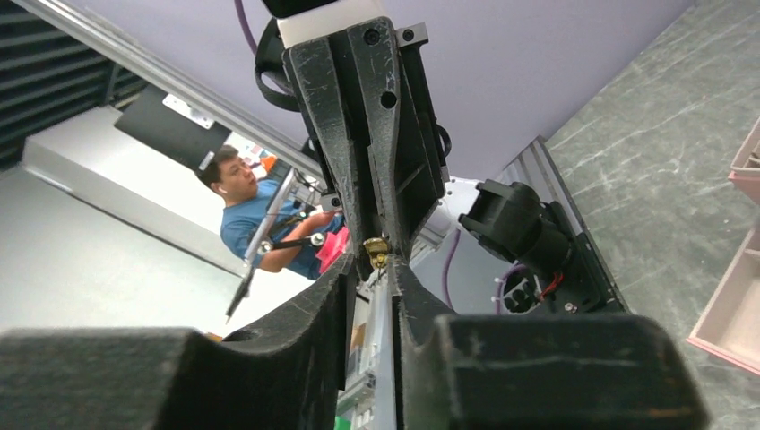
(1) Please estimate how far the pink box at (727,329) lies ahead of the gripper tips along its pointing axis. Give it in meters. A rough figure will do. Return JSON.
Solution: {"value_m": 0.05}
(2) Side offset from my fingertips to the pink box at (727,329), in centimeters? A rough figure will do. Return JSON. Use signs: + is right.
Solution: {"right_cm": 28}
